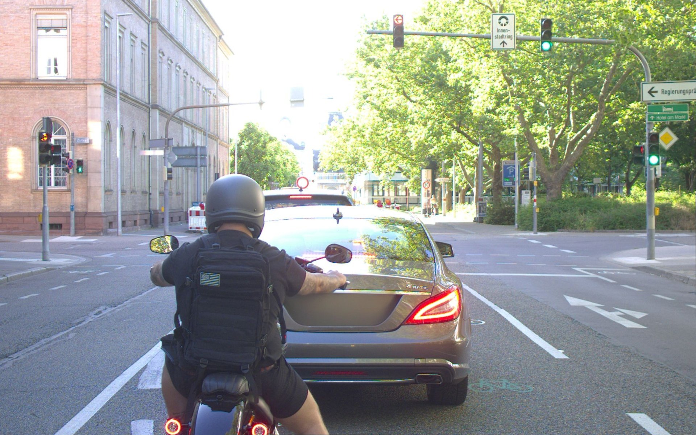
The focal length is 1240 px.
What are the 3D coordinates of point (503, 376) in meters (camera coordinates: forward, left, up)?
(10.52, -1.34, -1.38)

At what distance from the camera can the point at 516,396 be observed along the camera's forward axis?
952 centimetres

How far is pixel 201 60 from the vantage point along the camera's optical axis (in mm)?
74412

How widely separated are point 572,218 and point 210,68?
32181mm

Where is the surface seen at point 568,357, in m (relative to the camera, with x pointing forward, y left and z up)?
(11.85, -2.13, -1.37)

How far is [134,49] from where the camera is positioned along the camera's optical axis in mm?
53843

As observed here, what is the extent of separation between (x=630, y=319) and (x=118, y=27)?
38058mm

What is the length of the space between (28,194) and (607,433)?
4264cm

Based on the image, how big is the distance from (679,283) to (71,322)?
1250 cm

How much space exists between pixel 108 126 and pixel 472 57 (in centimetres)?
1900

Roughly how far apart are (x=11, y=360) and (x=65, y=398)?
261 centimetres

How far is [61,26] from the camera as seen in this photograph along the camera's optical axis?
4844cm

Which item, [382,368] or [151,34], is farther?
[151,34]

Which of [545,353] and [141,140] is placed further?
[141,140]

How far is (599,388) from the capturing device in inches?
393

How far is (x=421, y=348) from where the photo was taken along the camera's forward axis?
8020 mm

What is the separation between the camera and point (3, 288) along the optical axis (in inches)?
856

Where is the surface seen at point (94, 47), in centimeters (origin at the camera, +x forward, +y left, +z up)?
(4834, 978, 641)

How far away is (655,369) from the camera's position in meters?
11.2

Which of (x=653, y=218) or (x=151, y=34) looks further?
(x=151, y=34)

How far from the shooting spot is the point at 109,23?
48.3 metres

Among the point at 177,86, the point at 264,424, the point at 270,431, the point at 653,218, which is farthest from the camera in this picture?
the point at 177,86

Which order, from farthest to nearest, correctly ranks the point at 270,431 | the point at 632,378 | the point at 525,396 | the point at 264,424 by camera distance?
the point at 632,378, the point at 525,396, the point at 270,431, the point at 264,424
